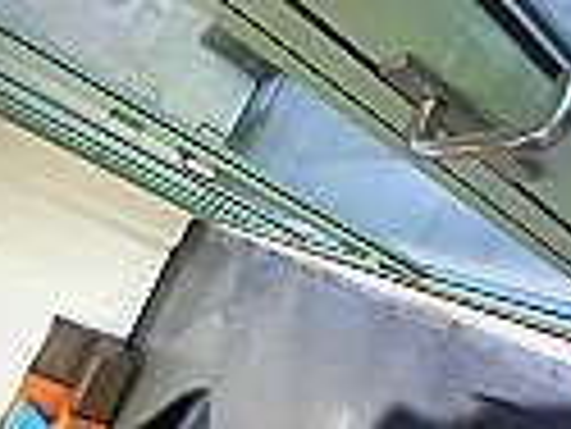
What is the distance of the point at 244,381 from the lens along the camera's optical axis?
8.172 feet

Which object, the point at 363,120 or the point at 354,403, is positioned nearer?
the point at 363,120

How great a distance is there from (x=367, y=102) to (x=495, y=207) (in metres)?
0.250

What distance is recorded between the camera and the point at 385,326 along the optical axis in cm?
178.7

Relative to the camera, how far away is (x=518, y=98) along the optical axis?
0.325 meters

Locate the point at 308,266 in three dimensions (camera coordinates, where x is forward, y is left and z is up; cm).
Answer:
(251.4, -13.9, -32.1)

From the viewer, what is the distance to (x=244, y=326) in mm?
2824

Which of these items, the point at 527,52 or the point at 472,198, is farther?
the point at 472,198

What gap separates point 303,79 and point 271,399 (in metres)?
2.091

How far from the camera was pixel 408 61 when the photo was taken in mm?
328

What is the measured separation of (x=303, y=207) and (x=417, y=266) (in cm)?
57.5

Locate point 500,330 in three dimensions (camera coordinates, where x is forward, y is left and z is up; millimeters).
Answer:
(1360, -705, -384)

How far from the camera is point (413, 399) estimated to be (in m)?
1.456

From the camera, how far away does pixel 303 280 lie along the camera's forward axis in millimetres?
2491

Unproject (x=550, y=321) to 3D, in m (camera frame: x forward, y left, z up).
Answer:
(1.168, -0.747, -0.304)

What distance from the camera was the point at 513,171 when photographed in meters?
0.410

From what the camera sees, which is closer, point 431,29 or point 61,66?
point 431,29

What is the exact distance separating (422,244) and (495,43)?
1382 mm

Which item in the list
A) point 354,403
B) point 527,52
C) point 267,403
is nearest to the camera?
point 527,52

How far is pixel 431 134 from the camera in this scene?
1.154 feet

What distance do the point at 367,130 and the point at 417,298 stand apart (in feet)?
4.530

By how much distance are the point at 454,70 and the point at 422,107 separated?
0.135 ft

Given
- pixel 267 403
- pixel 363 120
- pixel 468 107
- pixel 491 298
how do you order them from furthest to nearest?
pixel 267 403
pixel 491 298
pixel 363 120
pixel 468 107
